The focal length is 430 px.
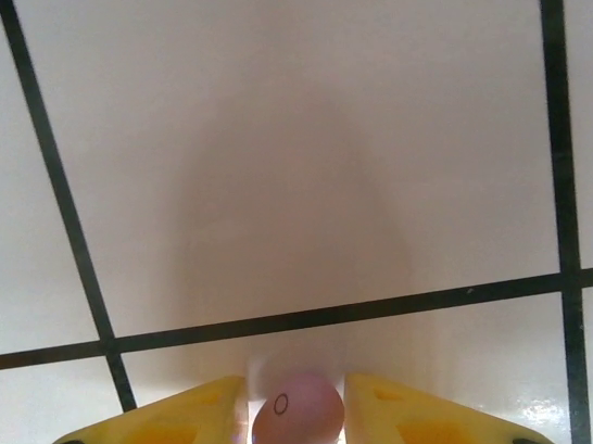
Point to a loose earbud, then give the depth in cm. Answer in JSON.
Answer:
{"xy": [298, 418], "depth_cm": 8.2}

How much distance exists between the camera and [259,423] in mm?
85

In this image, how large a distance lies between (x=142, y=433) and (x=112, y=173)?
5.1cm

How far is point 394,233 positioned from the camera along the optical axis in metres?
0.09

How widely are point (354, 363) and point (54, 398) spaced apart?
0.07 m

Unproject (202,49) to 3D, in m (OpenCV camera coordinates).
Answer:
(-0.018, -0.033, 0.082)

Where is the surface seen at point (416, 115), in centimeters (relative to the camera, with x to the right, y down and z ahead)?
(2.2, -2.0, 8.2)

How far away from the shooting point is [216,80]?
0.08 meters

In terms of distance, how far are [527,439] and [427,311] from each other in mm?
31

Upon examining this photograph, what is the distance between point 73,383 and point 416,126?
9.6cm

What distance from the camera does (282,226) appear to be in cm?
8.8

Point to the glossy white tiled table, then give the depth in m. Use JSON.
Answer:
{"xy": [264, 138], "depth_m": 0.085}

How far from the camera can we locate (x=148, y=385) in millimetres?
98

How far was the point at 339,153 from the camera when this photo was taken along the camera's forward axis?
8.4cm

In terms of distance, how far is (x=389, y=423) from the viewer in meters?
0.07

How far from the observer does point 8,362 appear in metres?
0.10
